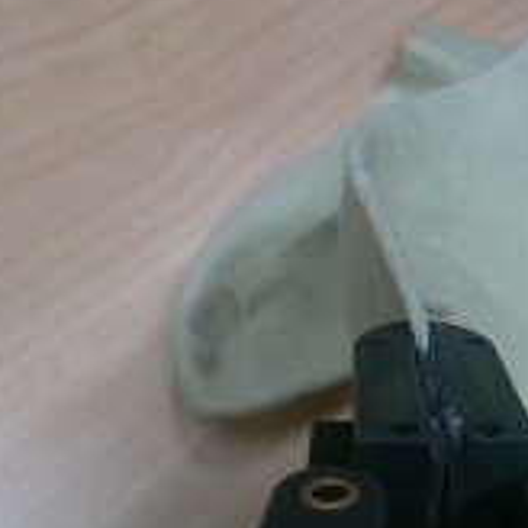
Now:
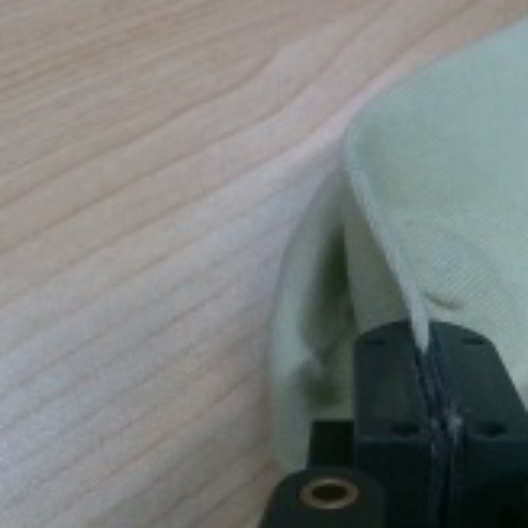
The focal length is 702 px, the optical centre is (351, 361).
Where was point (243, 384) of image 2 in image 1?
[165, 368]
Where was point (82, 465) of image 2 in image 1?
[63, 426]
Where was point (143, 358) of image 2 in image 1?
[98, 358]
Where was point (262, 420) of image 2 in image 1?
[179, 389]
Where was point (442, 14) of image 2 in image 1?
[292, 115]
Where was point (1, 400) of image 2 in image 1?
[8, 391]
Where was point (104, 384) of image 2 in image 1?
[74, 376]
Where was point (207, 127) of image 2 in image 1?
[132, 207]
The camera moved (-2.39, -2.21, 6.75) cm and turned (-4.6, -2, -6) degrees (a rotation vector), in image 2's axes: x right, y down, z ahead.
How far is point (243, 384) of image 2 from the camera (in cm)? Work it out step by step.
Match in image 1: (165, 368)
Lens distortion: small
With the camera's turn undone = (165, 368) rotated by (4.6, 2, 6) degrees = (194, 294)
Shift in y = 294 - 384 = -90 px
Pixels from centre = 294 - 361 = -67 px
Depth = (focal length * move down - pixels from centre * move ahead) / shift = (702 * (-2.21) - (-67) * 6.75) / (-90) = (-1551.42 - (-452.25)) / (-90) = -1099.17 / (-90) = 12.2 cm
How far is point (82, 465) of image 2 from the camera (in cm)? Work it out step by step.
Match in image 1: (63, 426)
Lens distortion: small
With the camera's turn undone = (63, 426) rotated by (4.6, 2, 6) degrees = (90, 340)
Shift in y = 340 - 465 = -125 px
Pixels from centre = 340 - 361 = -21 px
Depth = (focal length * move down - pixels from centre * move ahead) / shift = (702 * (-2.21) - (-21) * 6.75) / (-125) = (-1551.42 - (-141.75)) / (-125) = -1409.67 / (-125) = 11.3 cm
